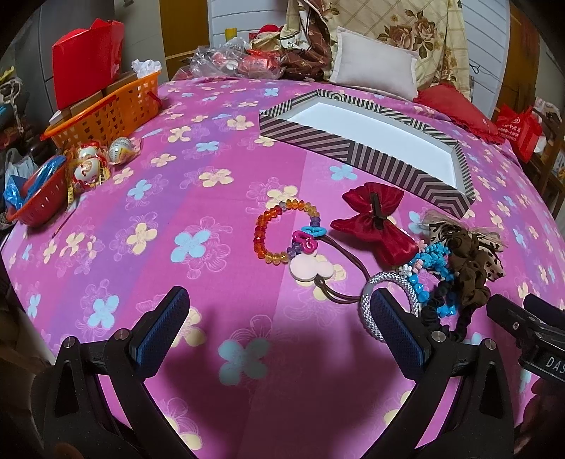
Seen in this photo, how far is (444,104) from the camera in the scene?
0.55 metres

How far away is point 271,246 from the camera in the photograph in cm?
19.1

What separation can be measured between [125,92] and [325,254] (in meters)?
0.50

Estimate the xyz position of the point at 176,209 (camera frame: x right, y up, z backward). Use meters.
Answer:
(-0.114, 0.024, -0.221)

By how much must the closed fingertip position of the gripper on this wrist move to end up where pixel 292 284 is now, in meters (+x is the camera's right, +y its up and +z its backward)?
(0.011, -0.007, -0.037)

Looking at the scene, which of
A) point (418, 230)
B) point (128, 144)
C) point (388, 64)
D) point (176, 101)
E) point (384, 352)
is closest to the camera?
point (384, 352)

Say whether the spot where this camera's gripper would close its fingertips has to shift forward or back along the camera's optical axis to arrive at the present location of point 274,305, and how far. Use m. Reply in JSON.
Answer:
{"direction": "forward", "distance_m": 0.026}

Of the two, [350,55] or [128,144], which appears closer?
[128,144]

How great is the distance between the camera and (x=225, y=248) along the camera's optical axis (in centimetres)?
19.0

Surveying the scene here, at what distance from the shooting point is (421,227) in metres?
0.20

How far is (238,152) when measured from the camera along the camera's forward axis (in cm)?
29.2

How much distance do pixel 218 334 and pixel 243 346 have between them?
21 mm

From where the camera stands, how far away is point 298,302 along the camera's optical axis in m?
0.16

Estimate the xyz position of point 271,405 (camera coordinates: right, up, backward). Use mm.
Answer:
(-6, -114, -109)

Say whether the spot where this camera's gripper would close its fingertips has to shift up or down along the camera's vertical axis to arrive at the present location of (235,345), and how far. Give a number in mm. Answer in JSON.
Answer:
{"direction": "down", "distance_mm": 46}

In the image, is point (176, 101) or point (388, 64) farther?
point (388, 64)

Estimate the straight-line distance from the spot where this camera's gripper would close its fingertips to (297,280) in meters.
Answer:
0.04

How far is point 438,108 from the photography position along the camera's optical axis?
0.56m

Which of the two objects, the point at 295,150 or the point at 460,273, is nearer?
the point at 460,273

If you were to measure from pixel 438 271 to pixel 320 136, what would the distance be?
215 mm

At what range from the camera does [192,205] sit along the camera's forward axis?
8.84 inches

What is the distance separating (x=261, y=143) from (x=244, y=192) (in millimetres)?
114

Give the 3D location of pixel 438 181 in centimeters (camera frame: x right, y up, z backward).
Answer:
(19.0, 5.9, -20.5)

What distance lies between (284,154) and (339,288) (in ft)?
0.65

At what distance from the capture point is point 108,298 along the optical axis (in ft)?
0.49

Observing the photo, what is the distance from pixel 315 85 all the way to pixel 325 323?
695 mm

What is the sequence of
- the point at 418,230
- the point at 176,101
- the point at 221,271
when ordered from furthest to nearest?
the point at 176,101
the point at 418,230
the point at 221,271
